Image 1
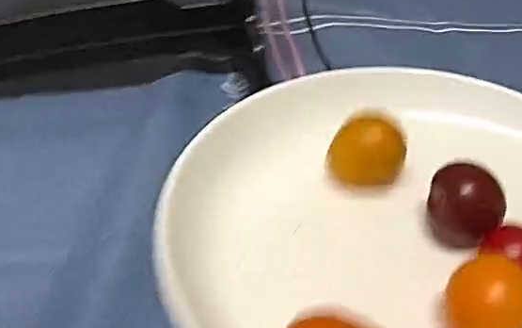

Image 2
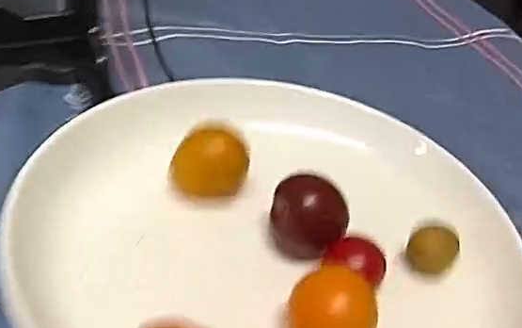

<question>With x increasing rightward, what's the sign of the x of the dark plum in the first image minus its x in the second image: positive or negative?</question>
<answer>Positive.</answer>
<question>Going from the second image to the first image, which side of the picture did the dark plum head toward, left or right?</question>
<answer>Right.</answer>
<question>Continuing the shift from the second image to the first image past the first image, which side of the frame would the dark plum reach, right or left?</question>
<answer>Right.</answer>
